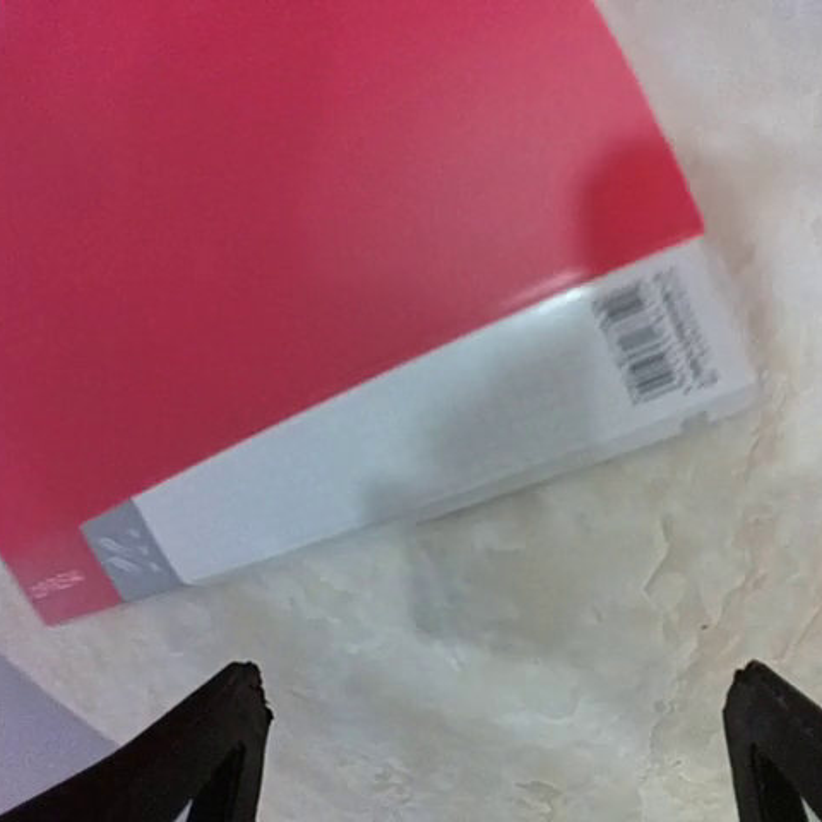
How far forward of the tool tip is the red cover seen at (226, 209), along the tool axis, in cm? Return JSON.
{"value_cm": 8.4}
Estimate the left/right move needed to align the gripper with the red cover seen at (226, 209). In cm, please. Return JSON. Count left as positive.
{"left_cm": 7.1}
